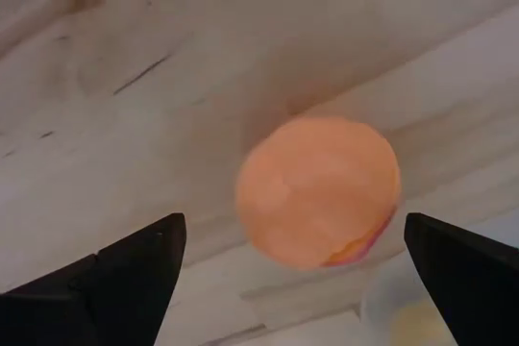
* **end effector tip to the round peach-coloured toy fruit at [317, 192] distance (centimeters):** 2.5
